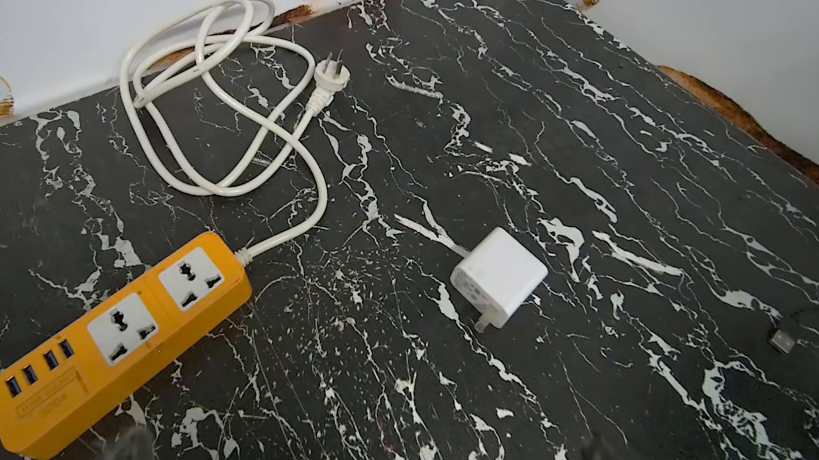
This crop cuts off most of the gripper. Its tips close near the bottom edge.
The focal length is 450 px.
Q1. How far across, left or right, is the white charger block near [499, 276] from the jaws? Measure in mm.
A1. Right by 95 millimetres.

Q2. left/right distance from the fingertips to the orange power strip near [116, 345]
Measure in mm.
A2. Left by 156 millimetres.

Q3. The white charger block near [499, 276] — how far ahead of the fingertips along the approach axis? Measure in mm.
A3. 203 millimetres.

Q4. How far does the hand have to reach forward to get level with the orange power strip near [116, 345]? Measure in mm.
A4. 148 millimetres.

